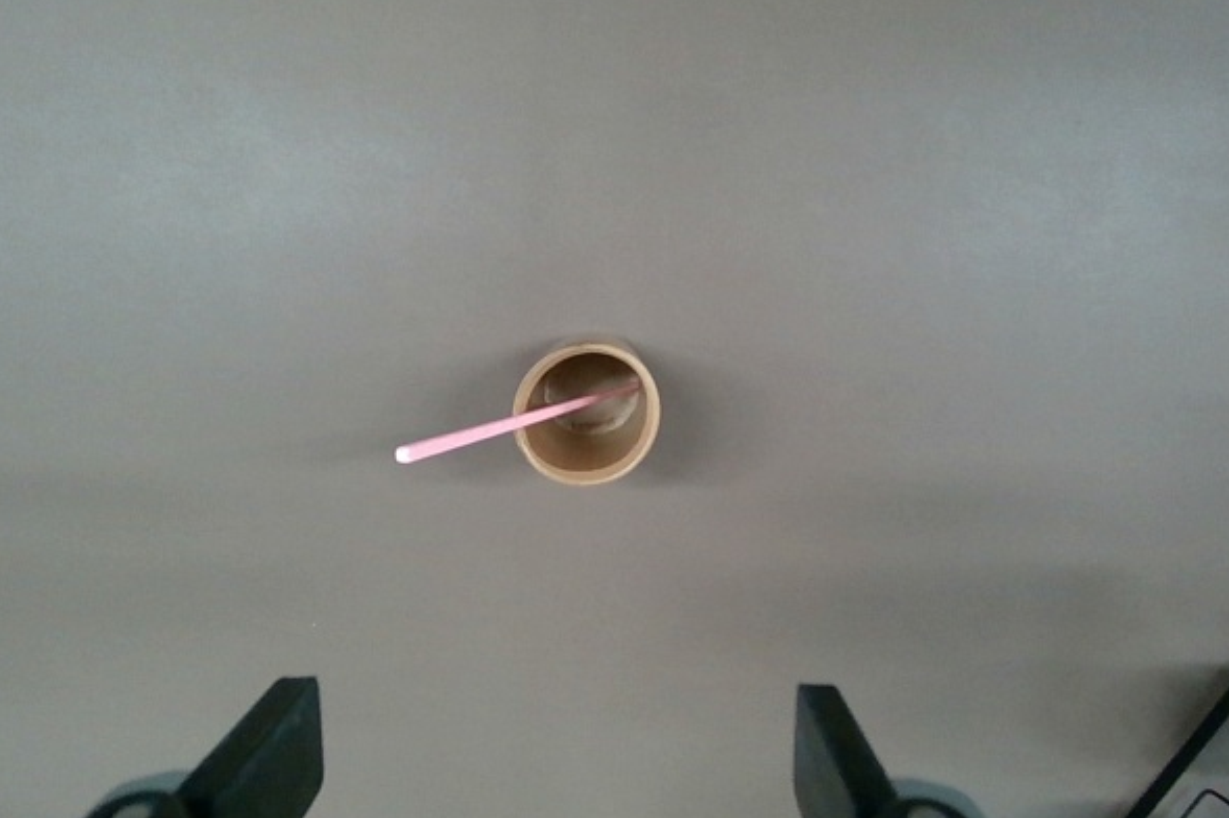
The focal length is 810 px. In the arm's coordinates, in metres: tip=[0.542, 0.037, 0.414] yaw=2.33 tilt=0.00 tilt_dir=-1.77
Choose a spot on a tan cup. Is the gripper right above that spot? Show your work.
Tan cup: at (568, 441)
Going straight down, the gripper lands at: (598, 426)
Offset right in the image ≈ -0.020 m
Offset up in the image ≈ -0.006 m
Image right, in the arm's axes = (cos(yaw), sin(yaw)) = (cos(2.33), sin(2.33)) = (-0.688, 0.725)
Image up, in the arm's axes = (-sin(yaw), cos(yaw)) = (-0.725, -0.688)
Move = offset right · image right + offset up · image up = -0.020 · (-0.688, 0.725) + (-0.006) · (-0.725, -0.688) = (0.018, -0.010) m
New position = tip + move = (0.542, 0.037) + (0.018, -0.010) = (0.560, 0.027) m
Distance to move = √(0.018² + (-0.010)²) = 0.021 m
Lined up (within 0.02 m)? 0.021 ≥ 0.02, so no
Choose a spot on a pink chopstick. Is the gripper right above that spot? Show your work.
Pink chopstick: at (439, 445)
Going straight down, the gripper lands at: (598, 426)
Offset right in the image ≈ -0.073 m
Offset up in the image ≈ 0.016 m, after correcting for the viewing angle (in raw pixels, the point is below the landing spot)
Image right, in the arm's axes = (cos(yaw), sin(yaw)) = (cos(2.33), sin(2.33)) = (-0.688, 0.725)
Image up, in the arm's axes = (-sin(yaw), cos(yaw)) = (-0.725, -0.688)
Move = offset right · image right + offset up · image up = -0.073 · (-0.688, 0.725) + 0.016 · (-0.725, -0.688) = (0.039, -0.064) m
New position = tip + move = (0.542, 0.037) + (0.039, -0.064) = (0.581, -0.027) m
Distance to move = √(0.039² + (-0.064)²) = 0.075 m
Lined up (within 0.02 m)? 0.075 ≥ 0.02, so no
